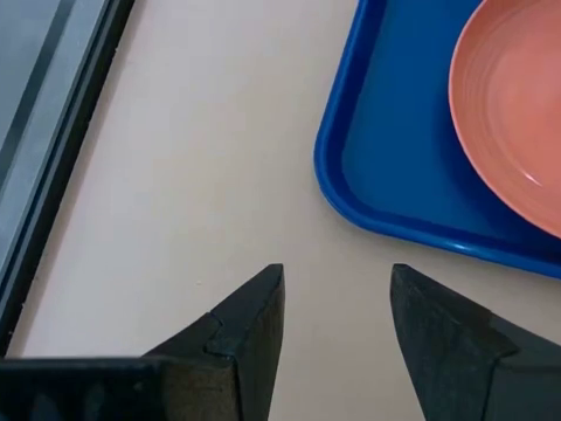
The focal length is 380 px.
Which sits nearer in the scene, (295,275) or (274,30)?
(295,275)

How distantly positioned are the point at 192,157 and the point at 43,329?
217 millimetres

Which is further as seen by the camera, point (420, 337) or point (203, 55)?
point (203, 55)

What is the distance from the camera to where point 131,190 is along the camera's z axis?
38.7 cm

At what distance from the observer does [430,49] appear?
339mm

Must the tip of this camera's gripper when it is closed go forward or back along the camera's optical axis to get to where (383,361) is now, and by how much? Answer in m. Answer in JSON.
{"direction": "forward", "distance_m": 0.183}

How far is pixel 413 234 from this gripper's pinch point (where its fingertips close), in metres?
0.191

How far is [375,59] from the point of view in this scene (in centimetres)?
35.0

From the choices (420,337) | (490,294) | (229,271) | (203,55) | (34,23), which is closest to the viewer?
(420,337)

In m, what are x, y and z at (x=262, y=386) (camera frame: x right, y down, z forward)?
(-0.004, 0.036, 0.077)

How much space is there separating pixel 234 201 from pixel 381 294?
155 mm

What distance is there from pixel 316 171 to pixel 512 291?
0.181 m

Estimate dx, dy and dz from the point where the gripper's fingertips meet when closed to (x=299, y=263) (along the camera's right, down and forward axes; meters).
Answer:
(0.000, 0.025, 0.216)

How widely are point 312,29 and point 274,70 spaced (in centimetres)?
5.7

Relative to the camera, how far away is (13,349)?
0.375 metres

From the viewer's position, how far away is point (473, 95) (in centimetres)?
29.5

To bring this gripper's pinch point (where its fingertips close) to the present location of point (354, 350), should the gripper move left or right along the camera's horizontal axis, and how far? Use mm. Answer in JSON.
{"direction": "right", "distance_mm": 43}

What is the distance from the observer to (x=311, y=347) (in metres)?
0.306

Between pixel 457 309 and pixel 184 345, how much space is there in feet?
0.173

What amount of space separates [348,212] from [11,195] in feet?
5.367

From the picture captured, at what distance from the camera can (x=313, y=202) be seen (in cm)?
33.5

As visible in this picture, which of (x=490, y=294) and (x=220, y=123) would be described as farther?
(x=220, y=123)

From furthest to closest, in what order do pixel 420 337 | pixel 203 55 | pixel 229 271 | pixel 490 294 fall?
pixel 203 55
pixel 229 271
pixel 490 294
pixel 420 337

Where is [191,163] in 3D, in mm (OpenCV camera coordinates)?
(-87, -46, 377)

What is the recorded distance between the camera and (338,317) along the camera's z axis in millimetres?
307

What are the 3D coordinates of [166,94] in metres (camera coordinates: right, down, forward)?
(-0.119, -0.122, 0.404)

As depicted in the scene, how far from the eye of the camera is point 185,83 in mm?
401
